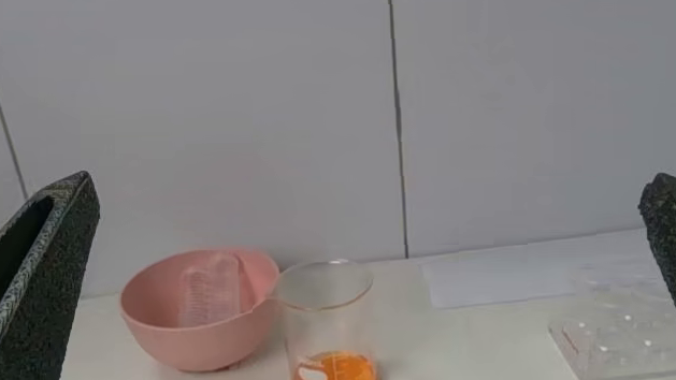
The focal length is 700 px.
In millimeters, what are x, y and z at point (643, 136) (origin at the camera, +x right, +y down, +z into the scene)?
(330, -57, 764)

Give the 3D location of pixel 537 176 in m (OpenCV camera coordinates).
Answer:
(0.219, -0.014, 0.773)

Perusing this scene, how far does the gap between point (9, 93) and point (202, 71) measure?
0.193 metres

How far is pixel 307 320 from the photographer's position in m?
0.524

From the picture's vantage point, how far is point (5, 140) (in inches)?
27.50

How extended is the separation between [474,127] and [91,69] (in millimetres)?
395

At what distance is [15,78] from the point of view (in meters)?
0.674

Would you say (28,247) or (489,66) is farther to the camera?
(489,66)

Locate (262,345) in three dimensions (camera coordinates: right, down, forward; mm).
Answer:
(-71, 146, 647)

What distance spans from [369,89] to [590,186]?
277 mm

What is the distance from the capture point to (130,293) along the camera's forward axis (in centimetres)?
62.9

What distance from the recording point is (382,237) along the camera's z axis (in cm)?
78.6

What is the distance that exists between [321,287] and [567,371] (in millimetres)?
215

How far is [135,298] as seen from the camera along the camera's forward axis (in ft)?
2.071

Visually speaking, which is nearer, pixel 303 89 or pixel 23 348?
pixel 23 348

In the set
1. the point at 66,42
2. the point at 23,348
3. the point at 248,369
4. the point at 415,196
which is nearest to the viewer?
the point at 23,348

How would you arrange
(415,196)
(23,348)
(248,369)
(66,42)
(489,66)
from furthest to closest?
(415,196)
(489,66)
(66,42)
(248,369)
(23,348)

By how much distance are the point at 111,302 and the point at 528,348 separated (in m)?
0.432

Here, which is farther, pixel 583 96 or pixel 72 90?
pixel 583 96

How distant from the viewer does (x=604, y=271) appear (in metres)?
0.692

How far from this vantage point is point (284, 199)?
756 mm

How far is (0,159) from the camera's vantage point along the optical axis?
706 millimetres

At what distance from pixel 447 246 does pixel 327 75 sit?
0.800 ft
